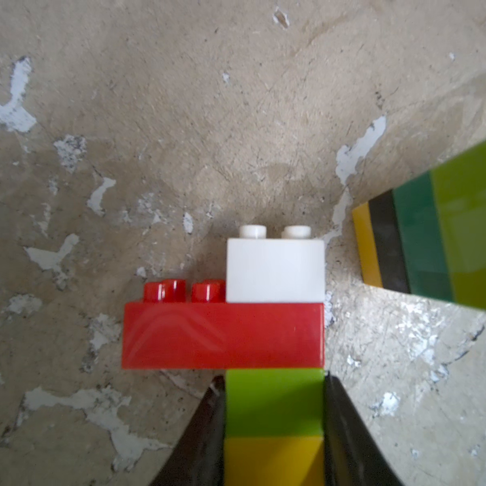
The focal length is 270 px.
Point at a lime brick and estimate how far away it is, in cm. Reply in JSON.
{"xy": [274, 399], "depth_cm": 8.5}
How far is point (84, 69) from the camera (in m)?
0.122
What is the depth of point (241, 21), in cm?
12.8
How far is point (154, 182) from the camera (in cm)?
12.0
